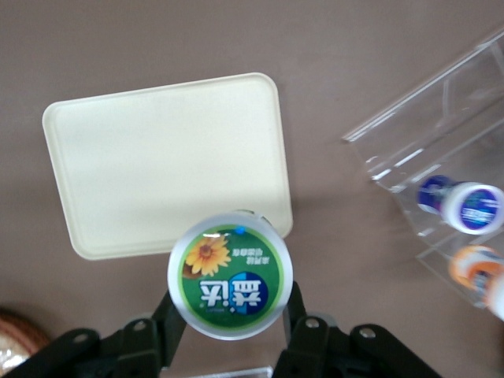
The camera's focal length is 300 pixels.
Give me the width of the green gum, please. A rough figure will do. Roughly 0.05 m.
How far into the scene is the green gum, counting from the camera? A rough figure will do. Roughly 0.13 m.
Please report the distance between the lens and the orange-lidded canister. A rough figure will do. Roughly 0.31 m.
